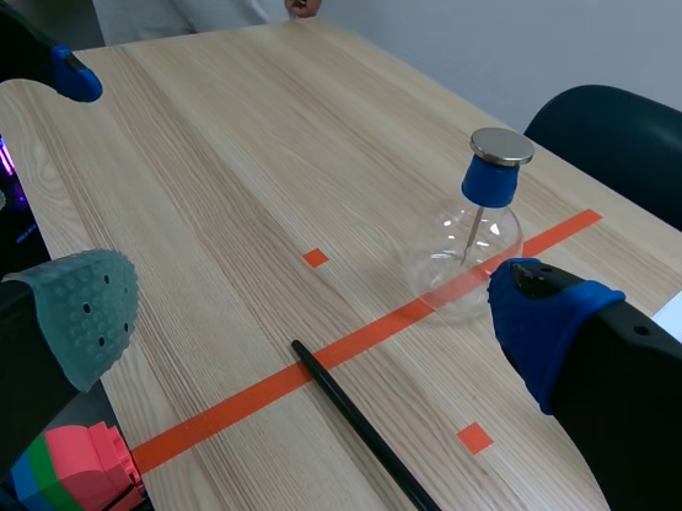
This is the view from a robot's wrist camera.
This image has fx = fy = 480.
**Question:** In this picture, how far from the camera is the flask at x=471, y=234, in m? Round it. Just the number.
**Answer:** 0.38

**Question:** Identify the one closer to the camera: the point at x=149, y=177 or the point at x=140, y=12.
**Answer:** point at x=149, y=177

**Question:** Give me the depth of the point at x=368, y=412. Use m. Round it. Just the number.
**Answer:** 0.36

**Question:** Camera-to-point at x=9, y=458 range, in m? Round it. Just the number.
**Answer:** 0.08

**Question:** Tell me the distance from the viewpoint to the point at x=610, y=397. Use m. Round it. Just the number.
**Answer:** 0.08

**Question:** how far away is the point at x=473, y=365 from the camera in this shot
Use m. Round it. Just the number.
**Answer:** 0.39

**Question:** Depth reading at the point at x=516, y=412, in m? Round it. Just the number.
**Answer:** 0.36

